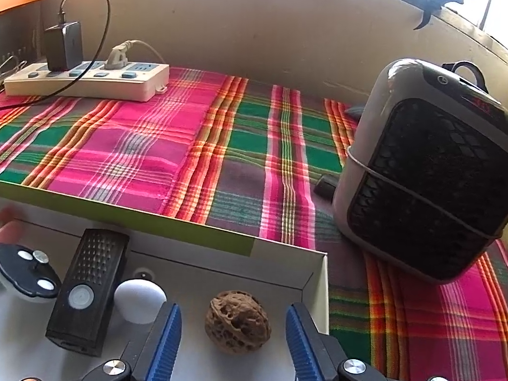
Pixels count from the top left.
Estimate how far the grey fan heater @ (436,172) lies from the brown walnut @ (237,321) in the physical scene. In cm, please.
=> The distance of the brown walnut from the grey fan heater is about 13.0 cm.
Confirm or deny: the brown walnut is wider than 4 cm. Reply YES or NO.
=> NO.
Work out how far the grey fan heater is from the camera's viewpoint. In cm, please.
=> The range from the camera to the grey fan heater is 13.1 cm.
